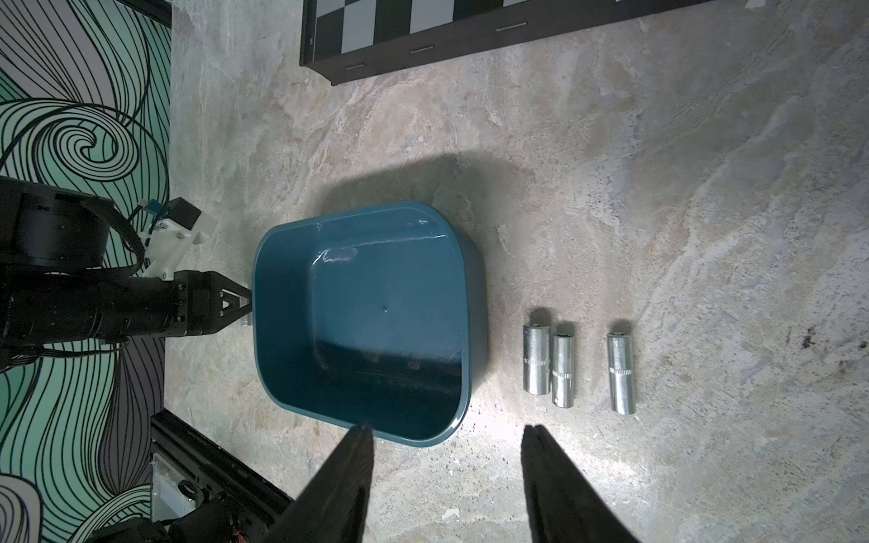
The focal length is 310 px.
Q: how much left or right till im lined up with the teal-blue storage box seen at column 377, row 305
Measure in centimeters. No need to be exact. Positive means right.
A: -7
Q: What's the approach distance from the fingertips to the teal-blue storage box seen at column 377, row 305 (centimeters)? No need to be exact.
A: 19
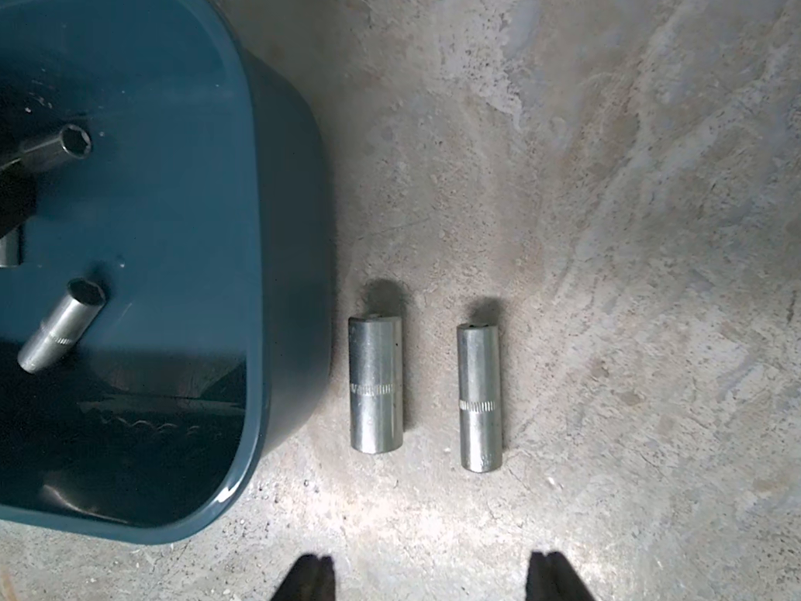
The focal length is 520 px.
Q: how much left or right till im lined up with the socket seen at column 54, row 145
Measure in centimeters. No need to be exact. Count right as positive.
A: -16
Q: What's the approach distance from the fingertips to the socket seen at column 54, row 145 (centimeters)? No need to be exact.
A: 17
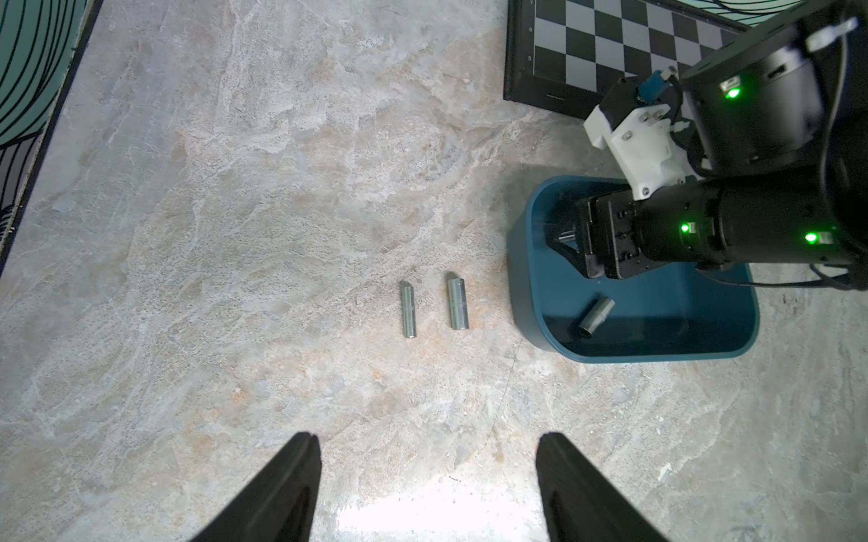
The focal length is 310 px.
Q: how much left or right till im lined up with the socket seen at column 596, row 317
Measure in centimeters. No need to be exact. Positive means right.
A: +18
Q: What's the approach distance from the fingertips to the socket seen at column 596, row 317 (centimeters)? No need to be exact.
A: 21
